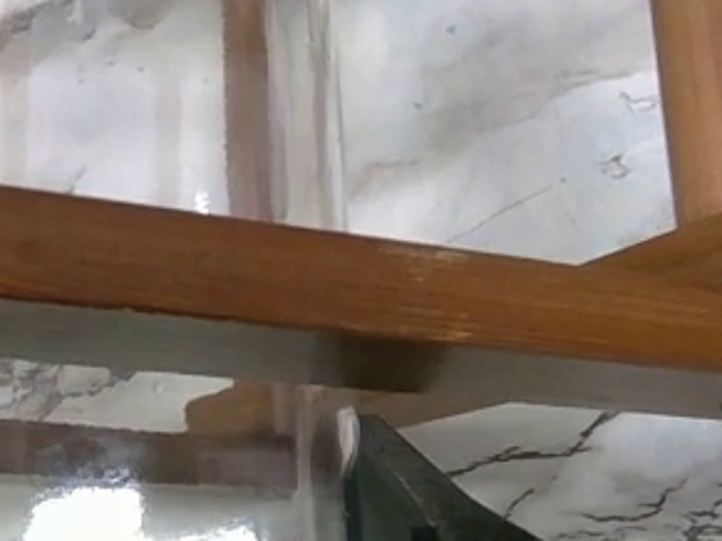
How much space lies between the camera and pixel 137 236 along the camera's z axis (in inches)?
3.10

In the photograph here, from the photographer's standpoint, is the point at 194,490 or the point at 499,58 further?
the point at 499,58

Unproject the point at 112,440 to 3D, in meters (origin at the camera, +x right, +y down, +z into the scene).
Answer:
(-0.024, 0.016, 0.102)

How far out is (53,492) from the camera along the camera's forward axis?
101 mm

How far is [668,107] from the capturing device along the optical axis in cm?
12.9

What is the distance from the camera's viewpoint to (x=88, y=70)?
10.6 centimetres

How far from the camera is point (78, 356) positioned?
0.279ft

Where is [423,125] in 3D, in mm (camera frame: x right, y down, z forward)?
(12, -30, 230)

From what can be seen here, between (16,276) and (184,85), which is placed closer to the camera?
(16,276)

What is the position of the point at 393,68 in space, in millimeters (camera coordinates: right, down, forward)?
(6, -43, 236)

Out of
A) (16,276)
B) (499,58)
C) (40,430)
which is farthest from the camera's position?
(499,58)

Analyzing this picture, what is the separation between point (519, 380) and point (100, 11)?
5.5cm

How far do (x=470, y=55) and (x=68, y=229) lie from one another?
16.8cm

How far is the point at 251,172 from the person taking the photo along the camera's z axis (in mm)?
111

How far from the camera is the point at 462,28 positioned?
23.5 cm

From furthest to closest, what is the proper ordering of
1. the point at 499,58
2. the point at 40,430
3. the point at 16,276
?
the point at 499,58
the point at 40,430
the point at 16,276

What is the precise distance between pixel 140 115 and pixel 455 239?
4.74 inches

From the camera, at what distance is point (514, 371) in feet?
0.321

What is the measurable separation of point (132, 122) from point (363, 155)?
127mm

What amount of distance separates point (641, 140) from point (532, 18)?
0.115ft

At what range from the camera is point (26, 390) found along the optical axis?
3.96 inches

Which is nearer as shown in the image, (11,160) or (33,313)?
(33,313)

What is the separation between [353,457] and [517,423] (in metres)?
0.090
